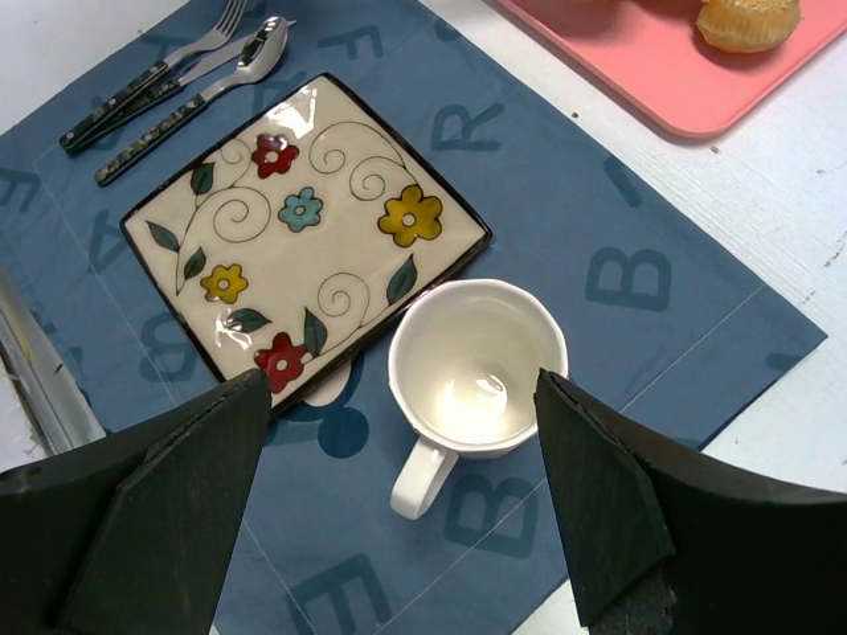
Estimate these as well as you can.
Which of the mug and the flowered plate is at the greater distance from the camera? Use a full sentence.
In terms of distance to the camera, between the mug and the flowered plate the larger belongs to the flowered plate.
How far from the camera would you say the thin metal utensil at (x=219, y=36) is? Use a full sentence.
The distance between the camera and the thin metal utensil at (x=219, y=36) comes out to 47.9 cm.
Is the flowered plate's width under 30 cm?
yes
